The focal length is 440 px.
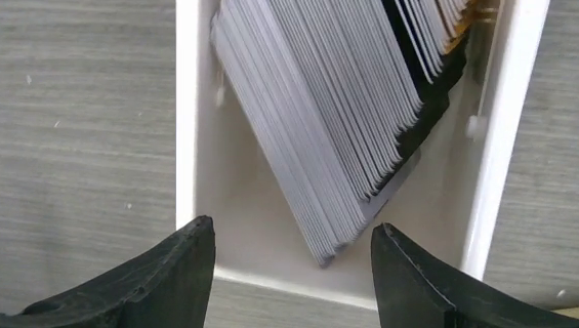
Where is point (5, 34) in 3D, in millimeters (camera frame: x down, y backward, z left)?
(-62, -218, 137)

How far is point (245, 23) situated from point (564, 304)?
0.177m

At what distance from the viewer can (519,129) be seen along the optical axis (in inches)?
6.77

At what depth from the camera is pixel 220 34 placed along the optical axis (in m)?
0.144

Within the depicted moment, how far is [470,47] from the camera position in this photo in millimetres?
165

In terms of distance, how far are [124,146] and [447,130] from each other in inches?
5.94

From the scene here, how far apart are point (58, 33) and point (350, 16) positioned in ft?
0.481

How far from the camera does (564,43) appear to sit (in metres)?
0.160

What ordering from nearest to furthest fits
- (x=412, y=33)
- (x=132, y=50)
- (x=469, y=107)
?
(x=412, y=33), (x=469, y=107), (x=132, y=50)

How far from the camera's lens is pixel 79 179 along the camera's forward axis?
233mm

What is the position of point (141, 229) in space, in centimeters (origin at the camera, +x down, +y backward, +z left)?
(3.4, -23.2, 7.7)

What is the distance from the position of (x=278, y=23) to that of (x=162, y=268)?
8.3 centimetres

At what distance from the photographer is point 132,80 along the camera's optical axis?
0.208 m

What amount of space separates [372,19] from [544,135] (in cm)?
8.7

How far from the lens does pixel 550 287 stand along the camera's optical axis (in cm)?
18.7

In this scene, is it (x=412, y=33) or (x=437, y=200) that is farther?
(x=437, y=200)

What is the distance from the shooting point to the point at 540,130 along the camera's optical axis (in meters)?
0.170

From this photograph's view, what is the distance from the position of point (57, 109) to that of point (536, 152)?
220 millimetres

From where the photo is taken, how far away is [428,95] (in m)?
0.145

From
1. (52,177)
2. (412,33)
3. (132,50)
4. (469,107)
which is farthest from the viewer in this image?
(52,177)

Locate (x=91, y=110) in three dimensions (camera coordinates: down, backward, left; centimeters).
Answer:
(-2.6, -21.9, 9.6)

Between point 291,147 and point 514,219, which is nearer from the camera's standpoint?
point 291,147

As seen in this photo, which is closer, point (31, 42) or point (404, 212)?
point (404, 212)
